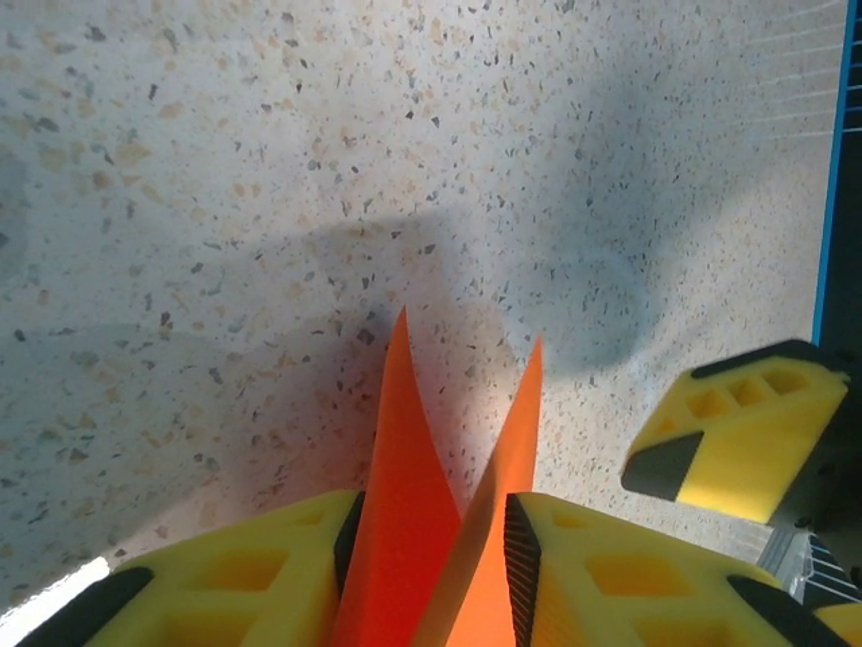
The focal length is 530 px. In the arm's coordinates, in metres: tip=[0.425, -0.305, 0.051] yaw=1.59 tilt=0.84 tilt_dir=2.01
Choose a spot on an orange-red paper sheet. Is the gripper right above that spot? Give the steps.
Orange-red paper sheet: pixel (418, 535)
Spot straight below the gripper: (321, 454)
Offset right in the image ≈ 0.019 m
Offset up in the image ≈ -0.022 m
Image right, in the arm's axes = (cos(yaw), sin(yaw)) = (cos(1.59), sin(1.59)) = (-0.019, 1.000)
Image up, in the arm's axes = (-sin(yaw), cos(yaw)) = (-1.000, -0.019)
Move = offset right × image right + offset up × image up = 0.019 × (-0.019, 1.000) + (-0.022) × (-1.000, -0.019) = (0.022, 0.019) m
Target = tip + move = (0.425, -0.305) + (0.022, 0.019) = (0.447, -0.286) m
Length of the move = √(0.022² + 0.019²) = 0.029 m
Lined up (within 0.02 m)? 0.029 ≥ 0.02, so no
